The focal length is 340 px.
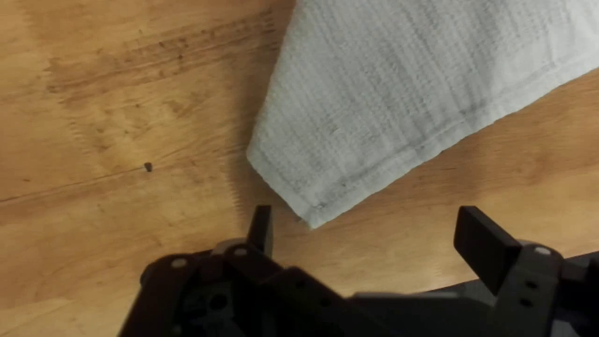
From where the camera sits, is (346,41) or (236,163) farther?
(236,163)

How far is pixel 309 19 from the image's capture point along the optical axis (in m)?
0.188

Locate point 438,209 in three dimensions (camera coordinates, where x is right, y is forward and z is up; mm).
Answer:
(98, 245, -28)

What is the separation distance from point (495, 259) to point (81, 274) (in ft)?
0.841

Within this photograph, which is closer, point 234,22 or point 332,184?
point 234,22

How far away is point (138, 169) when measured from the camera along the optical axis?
0.718 feet

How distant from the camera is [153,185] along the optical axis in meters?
0.223

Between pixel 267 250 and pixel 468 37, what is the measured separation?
169 mm

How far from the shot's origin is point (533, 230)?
25.8 centimetres

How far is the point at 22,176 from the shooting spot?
215 mm

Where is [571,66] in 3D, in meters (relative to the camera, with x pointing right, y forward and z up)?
(0.164, 0.209, 0.063)

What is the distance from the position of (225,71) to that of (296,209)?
0.098 metres

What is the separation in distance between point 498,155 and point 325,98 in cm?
12.8

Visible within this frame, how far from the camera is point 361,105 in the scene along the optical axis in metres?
0.212

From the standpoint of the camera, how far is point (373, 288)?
265 mm

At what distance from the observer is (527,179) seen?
243 mm

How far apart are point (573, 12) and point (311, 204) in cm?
19.2

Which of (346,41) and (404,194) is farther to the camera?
(404,194)

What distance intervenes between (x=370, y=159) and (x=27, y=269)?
24.6cm

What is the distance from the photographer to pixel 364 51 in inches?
7.89

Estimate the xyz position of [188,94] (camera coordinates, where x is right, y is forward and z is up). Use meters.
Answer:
(-0.068, 0.206, 0.046)
